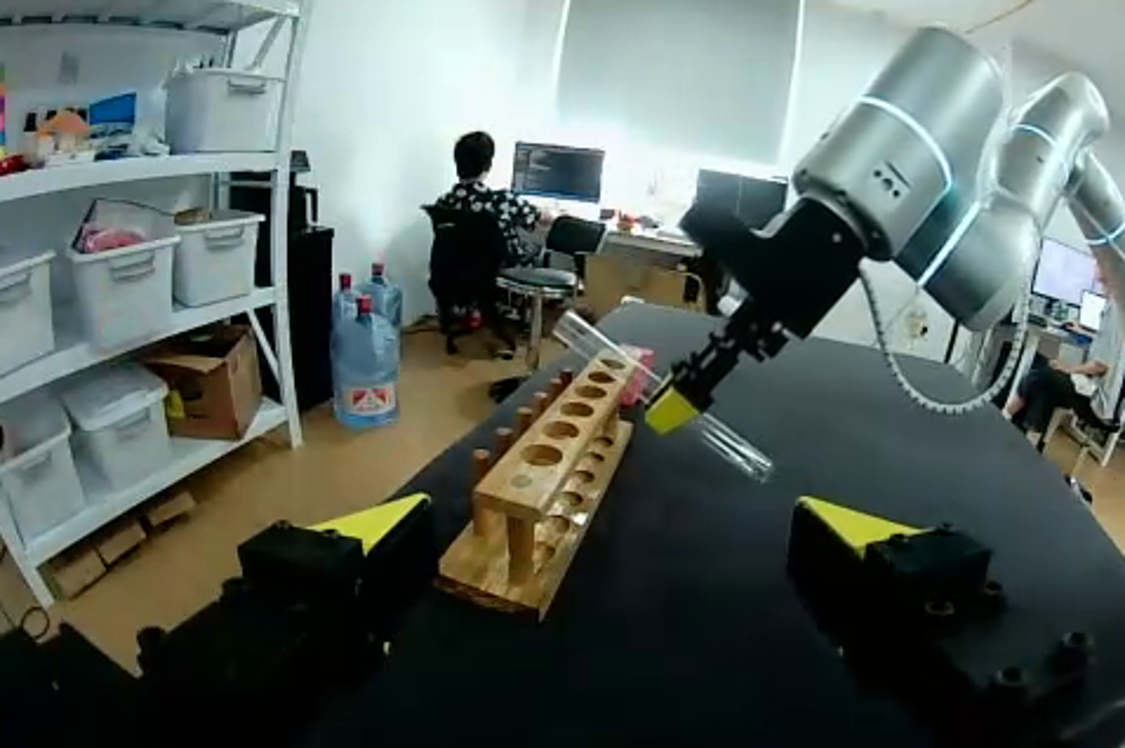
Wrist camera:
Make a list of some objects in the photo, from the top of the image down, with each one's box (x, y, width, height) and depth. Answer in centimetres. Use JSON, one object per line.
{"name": "computer monitor", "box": [511, 141, 94, 64], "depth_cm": 295.4}
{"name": "computer monitor", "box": [697, 169, 91, 62], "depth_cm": 271.3}
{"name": "office chair", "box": [421, 205, 94, 150], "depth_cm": 222.4}
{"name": "white plastic storage bin", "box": [172, 212, 92, 94], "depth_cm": 102.4}
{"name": "office chair", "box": [490, 216, 115, 186], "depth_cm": 201.7}
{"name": "blue water bottle", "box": [332, 294, 66, 134], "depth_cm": 161.8}
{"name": "brown cardboard box", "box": [144, 325, 117, 115], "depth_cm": 107.8}
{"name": "wooden test tube rack", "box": [438, 353, 195, 263], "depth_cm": 23.6}

